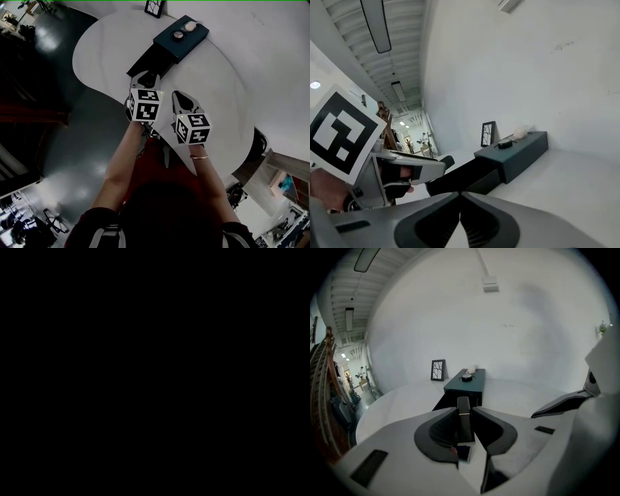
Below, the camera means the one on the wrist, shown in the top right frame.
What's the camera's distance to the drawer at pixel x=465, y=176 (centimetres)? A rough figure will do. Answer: 32
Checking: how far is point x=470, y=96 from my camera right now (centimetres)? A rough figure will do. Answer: 72
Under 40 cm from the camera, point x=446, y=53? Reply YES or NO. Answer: NO
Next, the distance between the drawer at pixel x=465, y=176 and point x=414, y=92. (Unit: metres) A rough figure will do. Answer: 3.37
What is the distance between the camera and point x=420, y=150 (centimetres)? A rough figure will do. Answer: 323
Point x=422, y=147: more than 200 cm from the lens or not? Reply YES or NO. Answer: YES
